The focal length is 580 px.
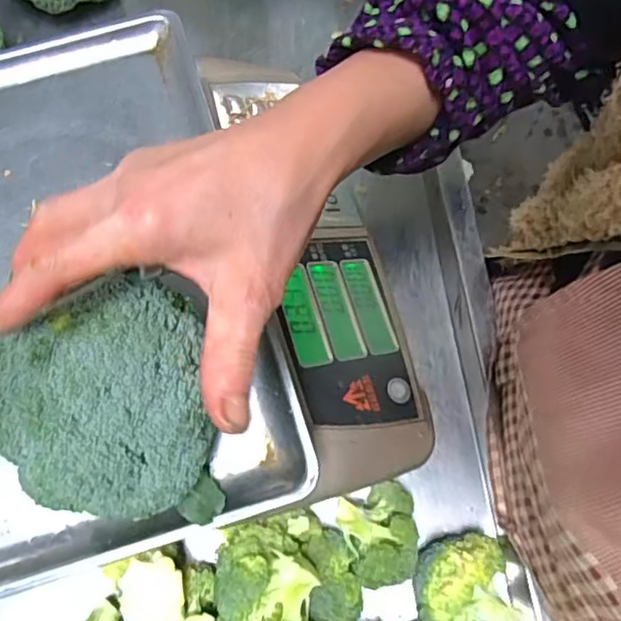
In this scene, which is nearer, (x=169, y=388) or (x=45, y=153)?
(x=169, y=388)

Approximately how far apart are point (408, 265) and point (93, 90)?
27.4 centimetres

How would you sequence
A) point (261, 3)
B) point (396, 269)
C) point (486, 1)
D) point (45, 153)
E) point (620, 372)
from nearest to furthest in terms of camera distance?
1. point (620, 372)
2. point (486, 1)
3. point (45, 153)
4. point (396, 269)
5. point (261, 3)

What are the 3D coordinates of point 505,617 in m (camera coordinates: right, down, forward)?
(0.116, 0.183, 0.376)

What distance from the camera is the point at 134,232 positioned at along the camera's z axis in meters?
0.213

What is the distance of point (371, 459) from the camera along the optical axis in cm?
38.3

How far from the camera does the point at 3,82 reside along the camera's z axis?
0.384 m

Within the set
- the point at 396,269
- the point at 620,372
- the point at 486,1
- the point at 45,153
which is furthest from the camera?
the point at 396,269

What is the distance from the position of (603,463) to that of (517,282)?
0.217 metres

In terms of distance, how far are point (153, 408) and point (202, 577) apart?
0.183 metres

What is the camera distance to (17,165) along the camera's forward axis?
0.371 meters

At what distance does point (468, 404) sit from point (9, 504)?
0.313 m

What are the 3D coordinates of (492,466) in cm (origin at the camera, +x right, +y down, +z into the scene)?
(11.9, 10.2, 40.3)

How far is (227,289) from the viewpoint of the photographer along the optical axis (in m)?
0.227

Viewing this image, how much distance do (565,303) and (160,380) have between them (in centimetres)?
16.9

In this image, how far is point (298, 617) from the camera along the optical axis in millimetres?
361

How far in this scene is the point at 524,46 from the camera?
263 millimetres

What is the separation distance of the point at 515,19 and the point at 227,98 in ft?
0.772

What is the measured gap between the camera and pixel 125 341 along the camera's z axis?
0.248 metres

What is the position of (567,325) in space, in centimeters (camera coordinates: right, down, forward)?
(9.7, 0.5, 22.9)

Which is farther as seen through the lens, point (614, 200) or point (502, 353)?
point (502, 353)

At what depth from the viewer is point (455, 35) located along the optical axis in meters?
0.240

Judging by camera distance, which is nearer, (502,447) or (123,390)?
(123,390)
